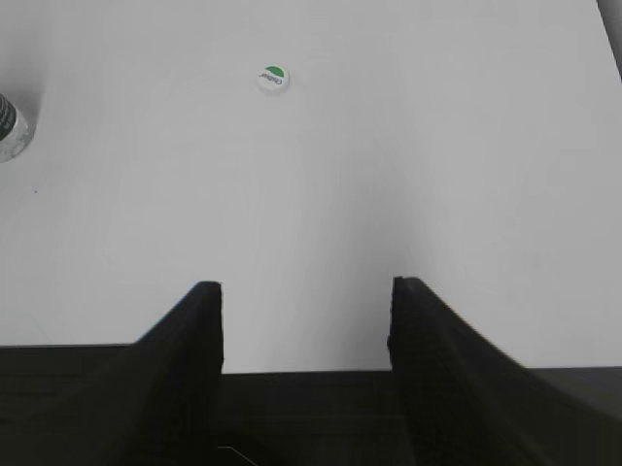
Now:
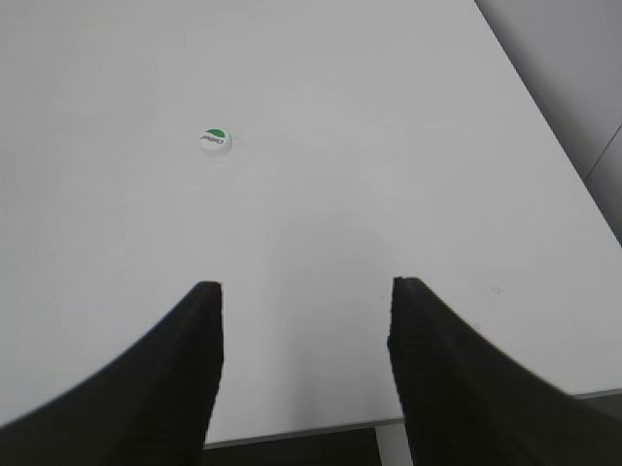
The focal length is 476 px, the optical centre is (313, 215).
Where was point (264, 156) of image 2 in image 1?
[321, 102]
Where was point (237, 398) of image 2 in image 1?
[283, 339]
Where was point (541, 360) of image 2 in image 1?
[560, 338]
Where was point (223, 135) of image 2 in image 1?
[282, 74]
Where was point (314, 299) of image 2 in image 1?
[357, 257]
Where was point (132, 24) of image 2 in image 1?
out of view
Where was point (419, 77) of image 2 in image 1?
[495, 15]
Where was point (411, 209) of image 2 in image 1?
[462, 173]
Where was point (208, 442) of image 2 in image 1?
[258, 373]
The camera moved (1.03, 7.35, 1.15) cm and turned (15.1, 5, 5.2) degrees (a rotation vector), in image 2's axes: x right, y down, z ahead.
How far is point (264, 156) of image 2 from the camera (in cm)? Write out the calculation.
In image 1: (321, 102)
Lens distortion: small
Without the rotation = (321, 102) rotated by (-15.1, -5, -5.2) degrees = (275, 231)
Disparity in y = 231 - 156 = 75 px
Pixels from centre = 231 - 215 = 16 px
Depth = (focal length * move down - pixels from centre * move ahead) / disparity = (476 * 7.35 - 16 * 1.15) / 75 = (3498.6 - 18.4) / 75 = 3480.2 / 75 = 46.4 cm
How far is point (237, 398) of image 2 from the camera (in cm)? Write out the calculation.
In image 1: (283, 339)
Lens distortion: small
Without the rotation = (283, 339) rotated by (-15.1, -5, -5.2) degrees = (254, 493)
Disparity in y = 493 - 398 = 95 px
Pixels from centre = 493 - 215 = 278 px
Depth = (focal length * move down - pixels from centre * move ahead) / disparity = (476 * 7.35 - 278 * 1.15) / 95 = (3498.6 - 319.7) / 95 = 3178.9 / 95 = 33.5 cm
